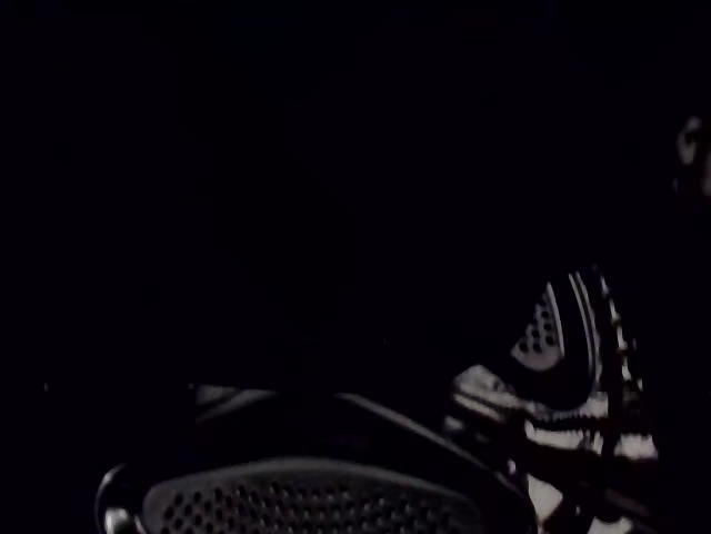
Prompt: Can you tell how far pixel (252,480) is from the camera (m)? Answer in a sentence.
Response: Pixel (252,480) sits 0.071 m from the camera.

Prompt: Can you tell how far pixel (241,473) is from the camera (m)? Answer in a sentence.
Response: Pixel (241,473) sits 0.072 m from the camera.

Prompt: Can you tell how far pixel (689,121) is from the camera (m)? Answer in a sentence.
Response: Pixel (689,121) sits 0.066 m from the camera.

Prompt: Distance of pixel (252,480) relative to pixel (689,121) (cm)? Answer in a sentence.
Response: The 3D distance between pixel (689,121) and pixel (252,480) comes to 11.5 cm.

